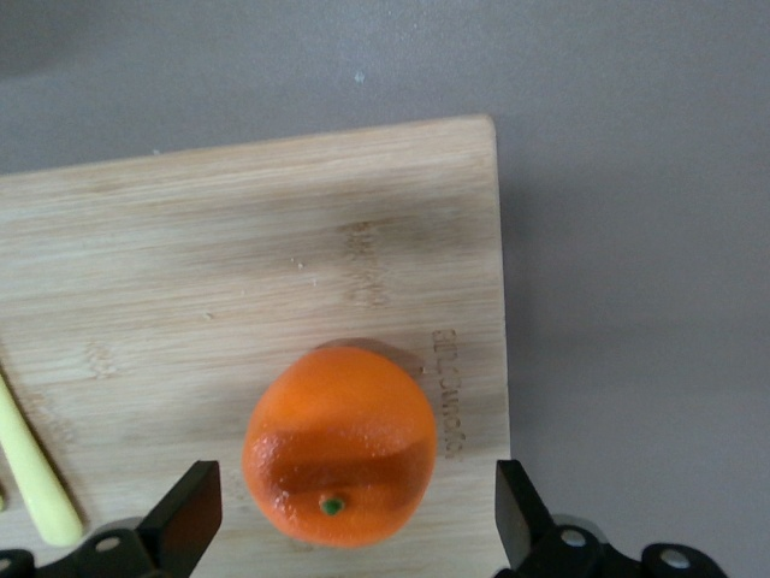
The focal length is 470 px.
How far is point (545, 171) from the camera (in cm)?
18.9
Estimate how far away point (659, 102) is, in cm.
18.1
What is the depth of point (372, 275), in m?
0.190
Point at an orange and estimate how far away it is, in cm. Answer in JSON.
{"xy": [341, 444], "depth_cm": 15.8}
